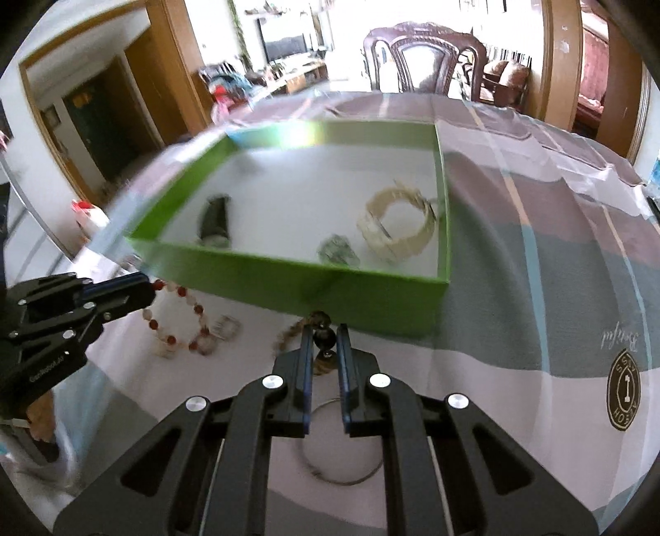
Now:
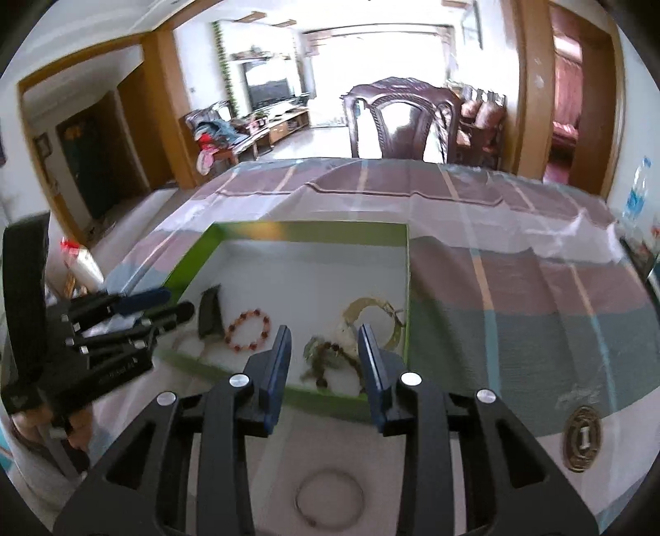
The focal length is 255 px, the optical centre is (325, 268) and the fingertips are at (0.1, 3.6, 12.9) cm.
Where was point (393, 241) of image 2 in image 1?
[421, 143]
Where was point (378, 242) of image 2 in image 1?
[405, 144]
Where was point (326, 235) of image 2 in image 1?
[347, 136]
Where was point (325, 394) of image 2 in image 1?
[345, 269]
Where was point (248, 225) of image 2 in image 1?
[260, 132]
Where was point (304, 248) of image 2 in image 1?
[323, 152]
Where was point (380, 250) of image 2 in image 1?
[407, 152]
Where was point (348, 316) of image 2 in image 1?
[372, 209]
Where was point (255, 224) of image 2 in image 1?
[268, 130]
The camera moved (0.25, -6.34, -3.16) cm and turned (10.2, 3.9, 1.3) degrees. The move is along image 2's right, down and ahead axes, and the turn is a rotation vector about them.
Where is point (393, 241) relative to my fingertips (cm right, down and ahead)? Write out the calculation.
Same point in image 1: (421, 143)
Lens distortion: too large to triangulate
Estimated depth ≈ 30.6 cm
Right of the camera ≈ 8.4 cm
Down from the camera ≈ -3.3 cm
Offset = (right, down, depth) - fingertips = (8.4, -3.3, 30.6) - (0.1, 3.6, 12.9) = (8.3, -6.9, 17.7) cm
If I closed now, would that point be between the fingertips? no
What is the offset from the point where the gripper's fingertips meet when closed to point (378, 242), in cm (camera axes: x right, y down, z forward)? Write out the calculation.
Same point in image 1: (405, 144)
Lens distortion: too large to triangulate
Estimated depth ≈ 31.3 cm
Right of the camera = (x - centre x) · depth / focal length = (378 - 325) · 31.3 / 255 = 6.5 cm
Down from the camera = (y - centre y) · depth / focal length = (242 - 268) · 31.3 / 255 = -3.2 cm
Offset = (right, down, depth) - fingertips = (6.5, -3.2, 31.3) - (0.1, 3.6, 12.9) = (6.4, -6.8, 18.4) cm
If I closed now, would that point be between the fingertips? no
